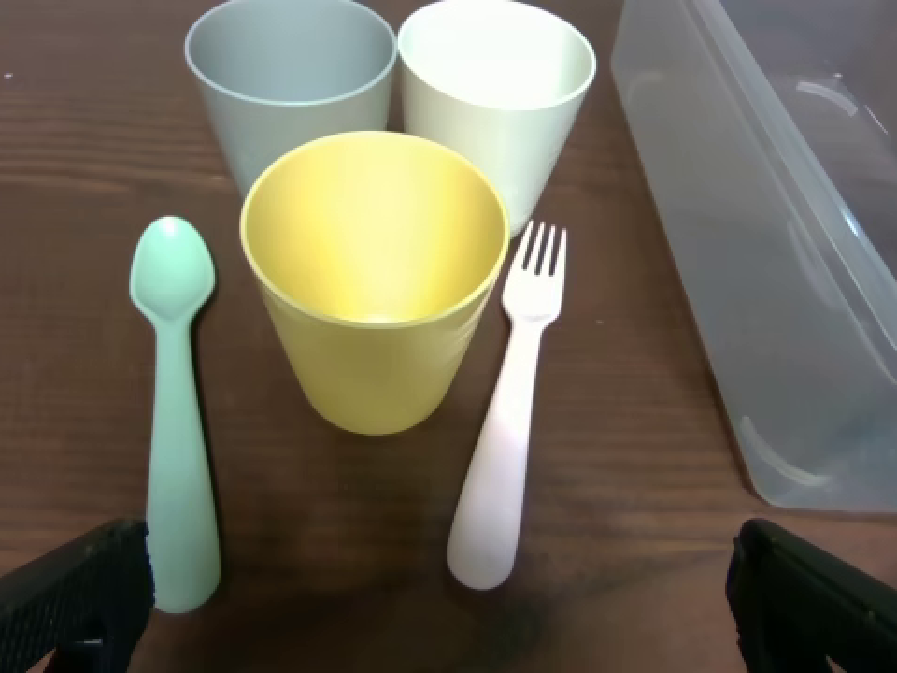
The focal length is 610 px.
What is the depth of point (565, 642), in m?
0.187
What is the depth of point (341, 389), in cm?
18.9
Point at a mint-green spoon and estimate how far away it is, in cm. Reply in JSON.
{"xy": [172, 277], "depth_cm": 24.4}
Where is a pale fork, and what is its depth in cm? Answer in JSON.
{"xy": [484, 535], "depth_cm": 20.0}
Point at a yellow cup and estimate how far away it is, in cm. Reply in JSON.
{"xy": [376, 230], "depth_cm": 21.2}
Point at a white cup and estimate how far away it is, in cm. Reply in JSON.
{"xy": [499, 64], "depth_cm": 25.9}
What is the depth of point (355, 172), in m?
0.194
